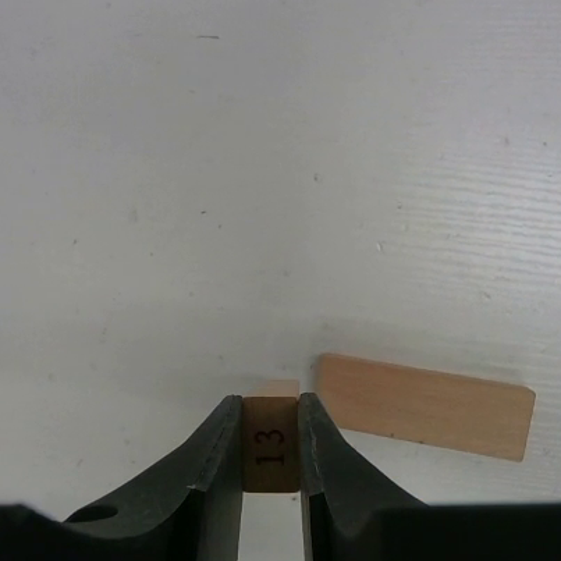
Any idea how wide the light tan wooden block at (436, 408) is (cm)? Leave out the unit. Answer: 3.1
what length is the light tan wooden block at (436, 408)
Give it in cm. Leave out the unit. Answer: 8.9
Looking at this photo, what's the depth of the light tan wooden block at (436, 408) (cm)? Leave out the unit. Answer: 23.0
